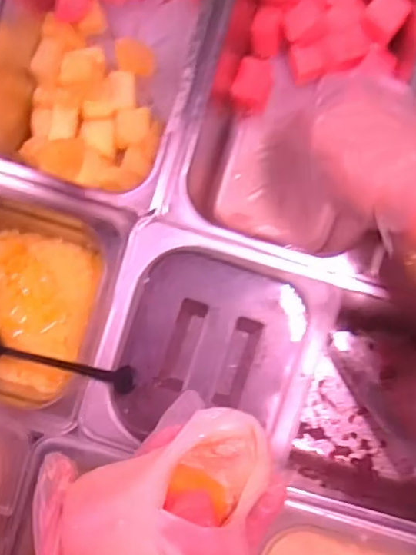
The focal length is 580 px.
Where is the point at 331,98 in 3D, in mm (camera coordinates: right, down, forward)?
(81, -113, 404)

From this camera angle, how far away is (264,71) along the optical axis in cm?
52.7

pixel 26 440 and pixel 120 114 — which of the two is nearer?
pixel 26 440

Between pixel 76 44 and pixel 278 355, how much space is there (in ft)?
1.048

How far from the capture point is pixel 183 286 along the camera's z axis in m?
0.445

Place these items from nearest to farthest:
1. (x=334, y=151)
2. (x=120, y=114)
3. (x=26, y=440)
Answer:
(x=334, y=151) < (x=26, y=440) < (x=120, y=114)

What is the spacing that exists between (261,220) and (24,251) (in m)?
0.214

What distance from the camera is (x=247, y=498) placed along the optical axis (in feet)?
0.902

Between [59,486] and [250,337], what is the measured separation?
0.202 m

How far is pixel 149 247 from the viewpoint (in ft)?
1.469

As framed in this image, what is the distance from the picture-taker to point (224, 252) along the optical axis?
0.447m

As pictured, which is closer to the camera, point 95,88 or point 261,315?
point 261,315

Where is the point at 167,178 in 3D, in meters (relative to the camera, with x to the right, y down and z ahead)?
(-0.030, -0.070, 0.461)

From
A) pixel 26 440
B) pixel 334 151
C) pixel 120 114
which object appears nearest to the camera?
pixel 334 151

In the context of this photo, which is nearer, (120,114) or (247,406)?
(247,406)

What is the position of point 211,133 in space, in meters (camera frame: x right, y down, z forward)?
(0.004, -0.122, 0.548)

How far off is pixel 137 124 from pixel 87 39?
0.272ft

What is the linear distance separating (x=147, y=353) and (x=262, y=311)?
0.093 m

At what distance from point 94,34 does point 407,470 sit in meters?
0.475

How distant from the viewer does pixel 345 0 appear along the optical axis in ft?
1.658

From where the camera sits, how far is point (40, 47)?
0.530 m

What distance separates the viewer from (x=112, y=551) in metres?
0.242

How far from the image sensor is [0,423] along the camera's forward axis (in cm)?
43.2
